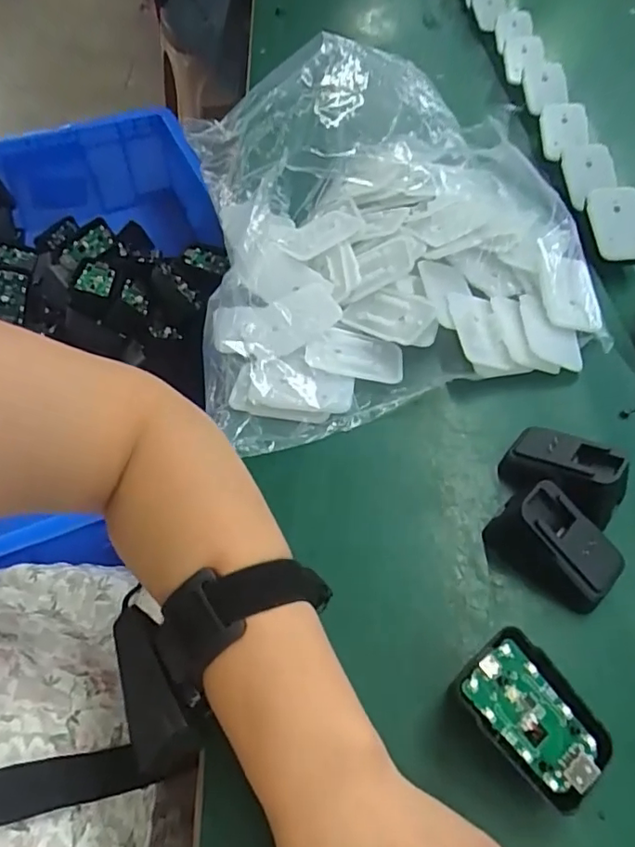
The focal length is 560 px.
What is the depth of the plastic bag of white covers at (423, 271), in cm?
42.2
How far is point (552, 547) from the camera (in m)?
0.282
